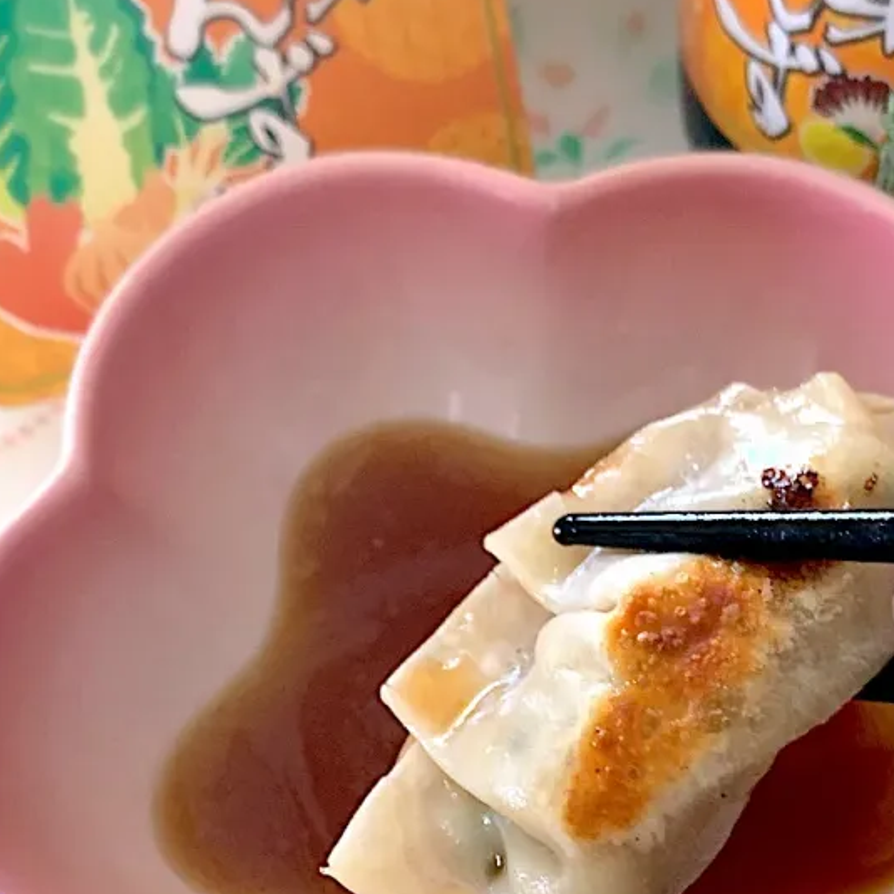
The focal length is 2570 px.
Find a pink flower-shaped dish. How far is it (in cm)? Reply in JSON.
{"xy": [528, 370], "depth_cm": 26.9}
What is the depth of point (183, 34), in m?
0.26
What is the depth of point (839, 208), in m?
0.25
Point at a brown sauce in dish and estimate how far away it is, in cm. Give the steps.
Pixel: (344, 744)
Endpoints: (265, 640), (878, 893)
Apparent size = √((878 - 265)² + (893 - 640)²) = 663 px
Physical size ≈ 6.6 cm
Distance = focal length · physical size / apparent size = 2570 · 6.6 / 663 = 25.6 cm
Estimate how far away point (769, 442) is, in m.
0.24
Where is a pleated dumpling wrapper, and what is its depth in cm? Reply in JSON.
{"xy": [616, 715], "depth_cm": 23.3}
